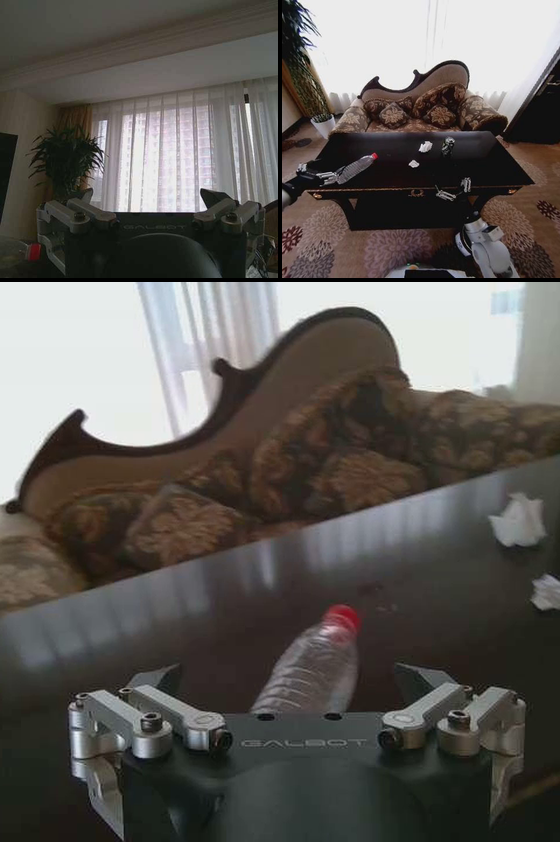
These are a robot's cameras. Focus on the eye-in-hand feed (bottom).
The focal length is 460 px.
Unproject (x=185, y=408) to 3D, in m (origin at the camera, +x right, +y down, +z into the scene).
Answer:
(-0.471, -0.759, 2.263)

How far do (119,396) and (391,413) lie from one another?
1.25m

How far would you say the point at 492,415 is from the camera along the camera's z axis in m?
1.50

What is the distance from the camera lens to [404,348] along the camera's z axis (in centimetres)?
259.8

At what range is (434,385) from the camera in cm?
278.4

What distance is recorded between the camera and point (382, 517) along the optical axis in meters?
0.70

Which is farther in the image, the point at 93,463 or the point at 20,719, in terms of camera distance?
the point at 93,463

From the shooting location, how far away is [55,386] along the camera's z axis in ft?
6.57

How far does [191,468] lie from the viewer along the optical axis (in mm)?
1656

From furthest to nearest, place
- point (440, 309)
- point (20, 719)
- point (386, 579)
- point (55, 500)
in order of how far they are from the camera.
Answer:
point (440, 309)
point (55, 500)
point (386, 579)
point (20, 719)

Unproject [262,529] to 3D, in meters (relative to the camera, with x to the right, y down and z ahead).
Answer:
(-0.063, -0.110, 1.579)

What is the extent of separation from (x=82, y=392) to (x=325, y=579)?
76.25 inches

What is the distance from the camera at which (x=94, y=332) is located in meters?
1.99

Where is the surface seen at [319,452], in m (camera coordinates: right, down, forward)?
(0.144, -0.393, 1.666)

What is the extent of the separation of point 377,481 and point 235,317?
122.5 cm

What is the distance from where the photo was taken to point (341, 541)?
2.135 ft

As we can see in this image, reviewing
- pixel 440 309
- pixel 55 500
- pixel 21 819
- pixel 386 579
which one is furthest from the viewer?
pixel 440 309

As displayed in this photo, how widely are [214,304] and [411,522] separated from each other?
6.318 ft

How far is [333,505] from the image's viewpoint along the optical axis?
1573mm

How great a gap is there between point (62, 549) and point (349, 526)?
3.589 feet

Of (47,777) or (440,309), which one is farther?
(440,309)

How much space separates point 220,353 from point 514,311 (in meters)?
1.84

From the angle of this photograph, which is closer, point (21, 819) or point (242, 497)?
point (21, 819)
